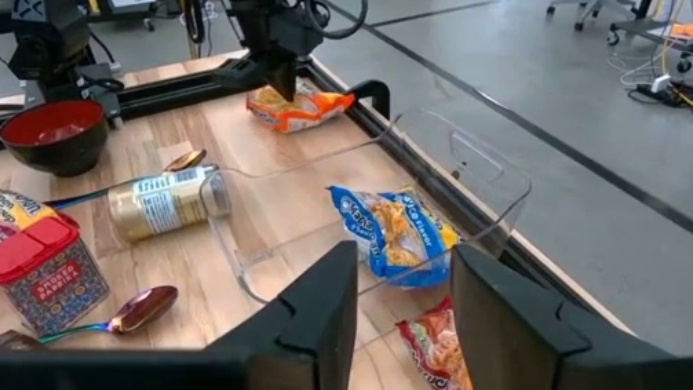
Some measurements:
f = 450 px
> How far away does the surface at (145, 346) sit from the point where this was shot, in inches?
15.3
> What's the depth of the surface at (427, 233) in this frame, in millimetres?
407
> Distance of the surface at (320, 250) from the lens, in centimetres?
46.9
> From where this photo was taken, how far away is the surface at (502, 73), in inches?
107.2
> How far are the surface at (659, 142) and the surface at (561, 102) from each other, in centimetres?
52.9
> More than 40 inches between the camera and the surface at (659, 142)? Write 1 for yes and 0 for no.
1
